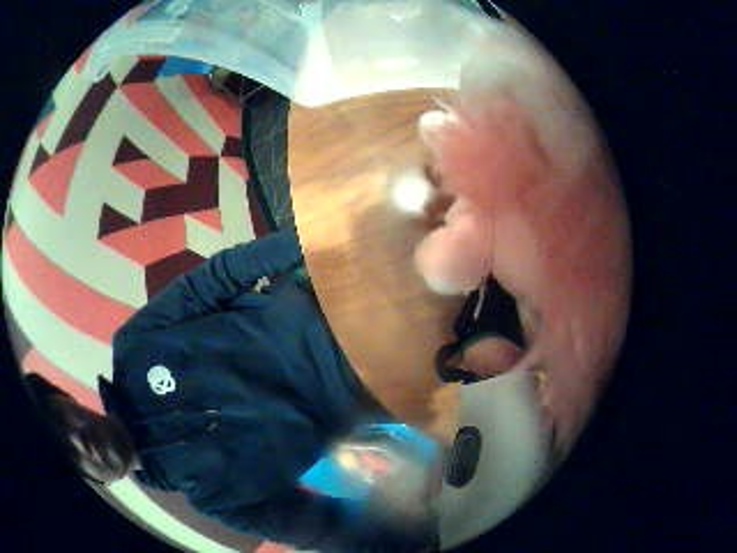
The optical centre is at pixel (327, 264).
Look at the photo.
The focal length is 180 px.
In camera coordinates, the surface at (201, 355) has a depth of 28.3 centimetres.
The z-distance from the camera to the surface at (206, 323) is 33.4 centimetres.
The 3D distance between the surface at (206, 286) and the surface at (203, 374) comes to 19.0 centimetres.
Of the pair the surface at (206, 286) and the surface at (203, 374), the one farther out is the surface at (206, 286).
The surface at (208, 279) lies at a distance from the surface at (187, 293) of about 6.6 centimetres.
